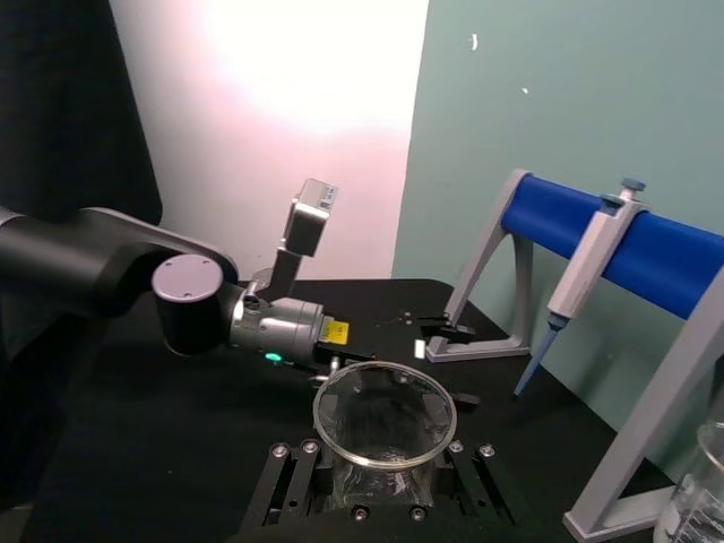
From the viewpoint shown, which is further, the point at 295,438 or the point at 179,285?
the point at 295,438

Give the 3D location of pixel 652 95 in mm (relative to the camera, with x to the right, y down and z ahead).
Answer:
(322, -194, 484)

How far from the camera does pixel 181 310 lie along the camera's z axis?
361mm

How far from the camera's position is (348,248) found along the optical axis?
45.61 inches

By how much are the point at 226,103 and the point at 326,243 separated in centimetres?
39.9

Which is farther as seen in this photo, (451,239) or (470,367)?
(451,239)

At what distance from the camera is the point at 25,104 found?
21.97 inches

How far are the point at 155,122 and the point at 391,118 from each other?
0.520 meters

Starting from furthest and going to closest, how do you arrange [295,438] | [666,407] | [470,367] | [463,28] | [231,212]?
[231,212] → [463,28] → [470,367] → [295,438] → [666,407]

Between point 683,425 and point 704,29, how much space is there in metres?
0.398

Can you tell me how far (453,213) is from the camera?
89.7 centimetres

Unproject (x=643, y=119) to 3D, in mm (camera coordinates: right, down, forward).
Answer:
(319, -171, 495)

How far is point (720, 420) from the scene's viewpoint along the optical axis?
38.1 cm

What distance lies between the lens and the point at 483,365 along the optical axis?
0.631 m

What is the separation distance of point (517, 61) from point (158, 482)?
0.738m

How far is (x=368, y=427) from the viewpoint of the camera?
177 mm

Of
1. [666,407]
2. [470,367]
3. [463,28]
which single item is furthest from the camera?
[463,28]

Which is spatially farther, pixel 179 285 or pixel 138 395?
pixel 138 395

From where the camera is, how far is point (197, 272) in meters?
0.381

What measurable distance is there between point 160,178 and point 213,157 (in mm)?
125

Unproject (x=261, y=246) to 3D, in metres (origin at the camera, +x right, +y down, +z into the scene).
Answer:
(-0.240, -0.064, 1.101)

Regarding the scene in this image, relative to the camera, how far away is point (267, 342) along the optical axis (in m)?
0.389

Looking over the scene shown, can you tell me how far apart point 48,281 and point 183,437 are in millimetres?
194
